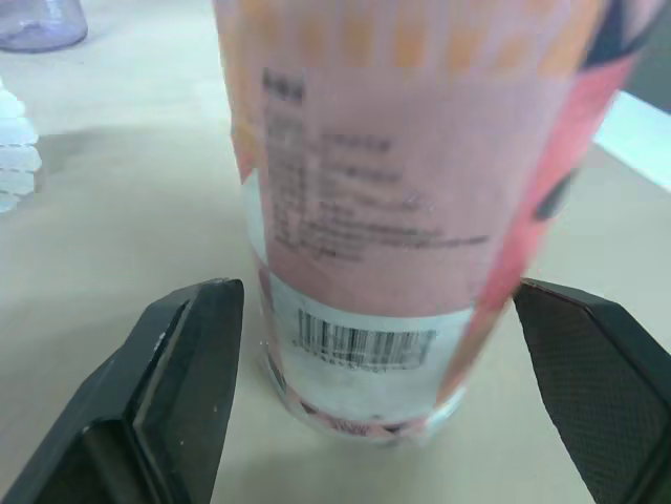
Q1. How far does the pink tube at (368, 156) lie from the point of view of this shot (centimetres)? Reply in plain English.
A1. Its depth is about 5.2 cm.

Q2. Looking at this photo, what's the depth of the point at (476, 281) (centimetres)? Reply in plain English.
A2. Around 6.8 cm.

Q3. Depth comparison between the point at (579, 329) and the point at (375, 450): which is farther? Reply in plain English.
A3. The point at (375, 450), I'd say.

Q4. How far back from the lens is the point at (493, 292) (centimetres)? Reply in plain English.
A4. The point at (493, 292) sits about 7.4 cm away.

